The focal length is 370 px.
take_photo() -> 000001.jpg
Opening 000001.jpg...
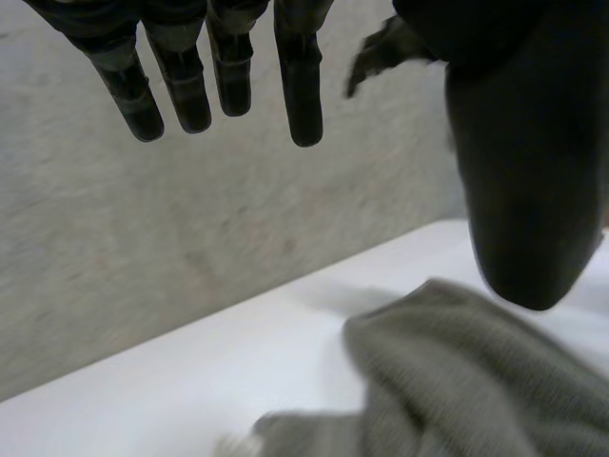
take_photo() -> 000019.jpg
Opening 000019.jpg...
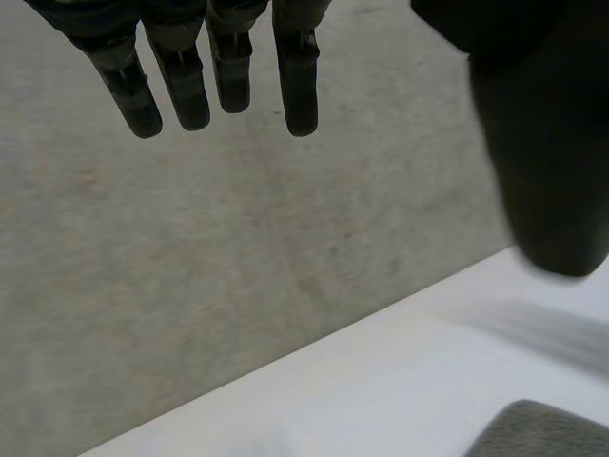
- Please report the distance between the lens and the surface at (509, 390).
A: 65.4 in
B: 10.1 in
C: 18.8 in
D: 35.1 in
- C: 18.8 in
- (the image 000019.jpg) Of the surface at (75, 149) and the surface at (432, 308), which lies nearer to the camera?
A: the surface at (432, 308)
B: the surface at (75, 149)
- B: the surface at (75, 149)
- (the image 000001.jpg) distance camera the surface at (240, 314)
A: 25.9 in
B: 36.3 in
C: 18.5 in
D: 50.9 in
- A: 25.9 in
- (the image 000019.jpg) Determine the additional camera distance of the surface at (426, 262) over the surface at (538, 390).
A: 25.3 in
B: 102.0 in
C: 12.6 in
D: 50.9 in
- C: 12.6 in
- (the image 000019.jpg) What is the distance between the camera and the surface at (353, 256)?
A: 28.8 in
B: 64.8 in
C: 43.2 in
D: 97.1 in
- A: 28.8 in
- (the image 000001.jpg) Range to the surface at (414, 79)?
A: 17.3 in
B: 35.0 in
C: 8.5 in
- B: 35.0 in
